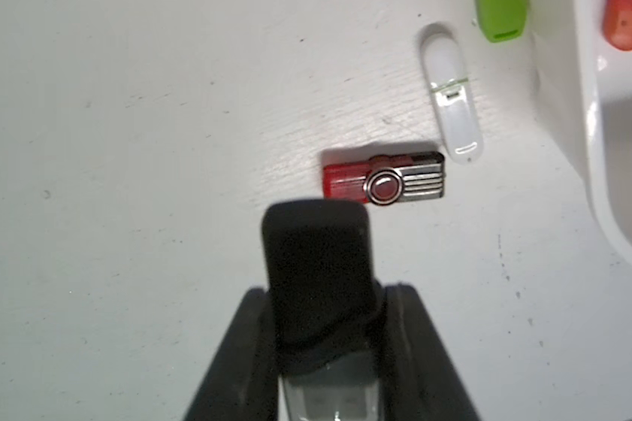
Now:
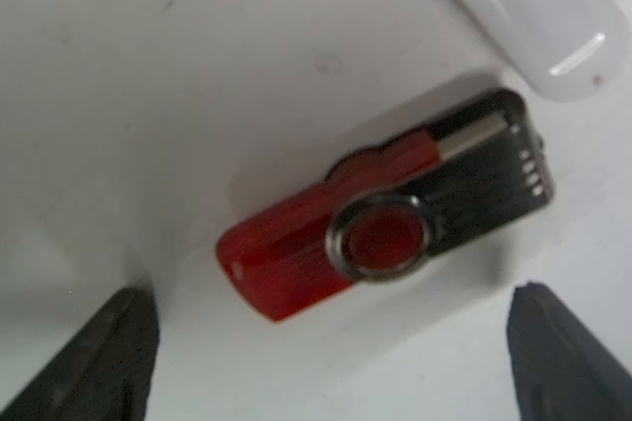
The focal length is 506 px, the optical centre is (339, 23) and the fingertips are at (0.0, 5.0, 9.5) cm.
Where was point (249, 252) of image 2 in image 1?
[333, 173]
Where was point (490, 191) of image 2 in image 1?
[423, 184]
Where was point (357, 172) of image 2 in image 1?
[382, 160]
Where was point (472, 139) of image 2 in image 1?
[424, 164]
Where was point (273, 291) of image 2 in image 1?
[336, 191]
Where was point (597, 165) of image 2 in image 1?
[461, 193]
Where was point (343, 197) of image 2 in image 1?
[374, 165]
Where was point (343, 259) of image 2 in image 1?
[369, 190]
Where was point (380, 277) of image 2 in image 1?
[378, 202]
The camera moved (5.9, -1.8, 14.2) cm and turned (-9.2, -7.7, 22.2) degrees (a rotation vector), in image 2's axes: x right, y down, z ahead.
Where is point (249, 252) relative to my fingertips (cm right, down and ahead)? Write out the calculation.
Same point in image 1: (333, 173)
Lens distortion: small
With the camera's turn undone = (333, 173) rotated by (9.2, 7.7, -22.2) degrees = (440, 70)
Shift in x = 440 - 249 = 191 px
Pixels from centre = 440 - 339 = 101 px
Depth = (focal length · move right - pixels from centre · move ahead) / shift = (506 · 5.9 - 101 · 14.2) / 191 = (2985.4 - 1434.2) / 191 = 1551.2 / 191 = 8.1 cm
Right of the camera ≈ -1.5 cm
Down from the camera ≈ 3.5 cm
Offset = (right, down, depth) - fingertips = (-1.5, 3.5, 8.1) - (0.0, 5.0, 9.5) = (-1.5, -1.5, -1.4) cm
Would the fingertips close on that exact spot? no
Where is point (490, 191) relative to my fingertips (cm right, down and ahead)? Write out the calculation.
Same point in image 1: (423, 184)
Lens distortion: small, but non-square pixels can throw off triangulation
Estimated depth ≈ 7.9 cm
Right of the camera = (x - centre x) · depth / focal length = (490 - 339) · 7.9 / 506 = 2.4 cm
Down from the camera = (y - centre y) · depth / focal length = (191 - 23) · 7.9 / 506 = 2.6 cm
Offset = (right, down, depth) - fingertips = (2.4, 2.6, 7.9) - (0.0, 5.0, 9.5) = (2.4, -2.4, -1.6) cm
Would the fingertips close on that exact spot? no
